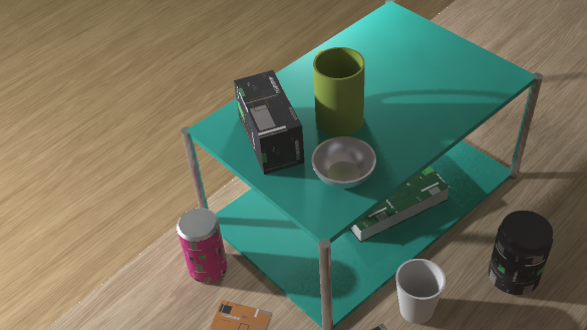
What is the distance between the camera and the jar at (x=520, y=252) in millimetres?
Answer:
1062 millimetres.
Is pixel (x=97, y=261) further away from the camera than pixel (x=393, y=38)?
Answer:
Yes.
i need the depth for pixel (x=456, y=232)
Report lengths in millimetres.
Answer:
1230 millimetres.
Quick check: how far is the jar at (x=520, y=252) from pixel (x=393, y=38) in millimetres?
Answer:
409 millimetres.
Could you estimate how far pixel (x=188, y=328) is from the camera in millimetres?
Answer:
1128 millimetres.
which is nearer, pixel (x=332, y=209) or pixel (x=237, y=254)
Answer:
Pixel (x=332, y=209).
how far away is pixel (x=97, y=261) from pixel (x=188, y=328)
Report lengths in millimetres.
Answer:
1095 millimetres.
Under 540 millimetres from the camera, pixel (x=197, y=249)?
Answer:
No.
